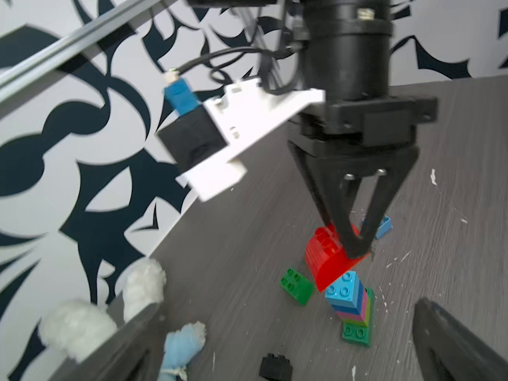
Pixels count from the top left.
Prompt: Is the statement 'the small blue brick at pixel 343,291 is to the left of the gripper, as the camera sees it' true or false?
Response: False

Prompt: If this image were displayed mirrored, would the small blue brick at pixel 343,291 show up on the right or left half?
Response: Left

